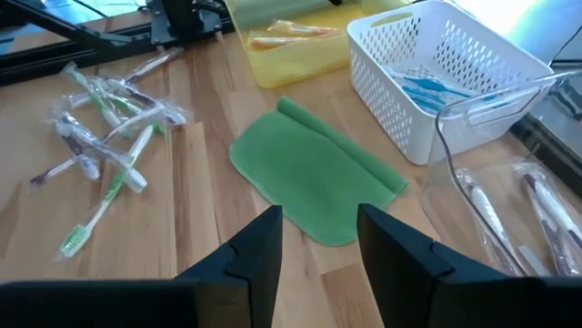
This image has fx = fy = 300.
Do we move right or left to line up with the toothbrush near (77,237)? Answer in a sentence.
To bring the tool in line with the toothbrush near (77,237), nudge it left.
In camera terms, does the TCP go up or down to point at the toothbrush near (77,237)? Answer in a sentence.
To point straight at the toothbrush near (77,237), the robot's hand shifts in its camera picture down.
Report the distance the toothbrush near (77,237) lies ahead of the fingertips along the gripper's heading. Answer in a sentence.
Looking down the gripper's axis, the fingertips are behind the toothbrush near (77,237) by 16.6 cm.
